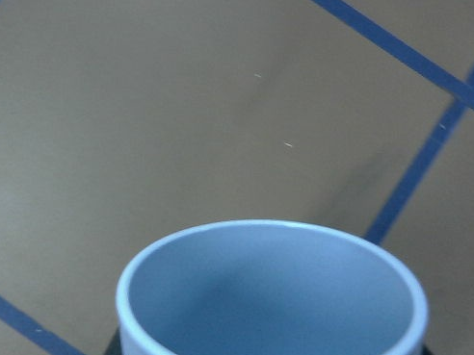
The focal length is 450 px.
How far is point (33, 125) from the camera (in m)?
0.240
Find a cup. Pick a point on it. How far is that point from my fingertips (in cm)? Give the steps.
Where the fingertips would meet: pixel (257, 331), depth ≈ 16.0 cm
Cup: pixel (238, 309), depth ≈ 15.6 cm
Forward = object depth - fingertip depth = 15.6 - 16.0 = -0.4 cm
Right of the fingertips ≈ -0.7 cm
Down from the fingertips ≈ -0.9 cm
Distance = √(forward² + right² + down²) = √((-0.4)² + (-0.7)² + (-0.9)²) = 1.2 cm
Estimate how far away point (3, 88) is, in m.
0.241
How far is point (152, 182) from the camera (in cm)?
24.2
